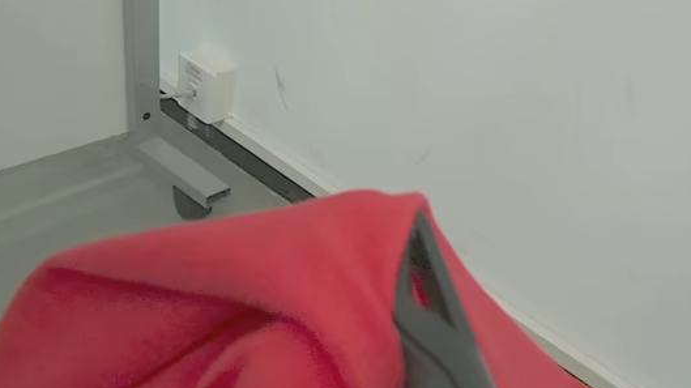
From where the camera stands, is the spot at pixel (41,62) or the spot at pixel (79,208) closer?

The spot at pixel (41,62)

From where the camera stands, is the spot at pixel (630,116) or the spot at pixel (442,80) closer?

The spot at pixel (630,116)

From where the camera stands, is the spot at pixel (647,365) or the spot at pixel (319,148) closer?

The spot at pixel (647,365)

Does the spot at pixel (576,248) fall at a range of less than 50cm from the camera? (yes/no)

No

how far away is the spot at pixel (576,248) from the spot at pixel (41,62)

67.6cm

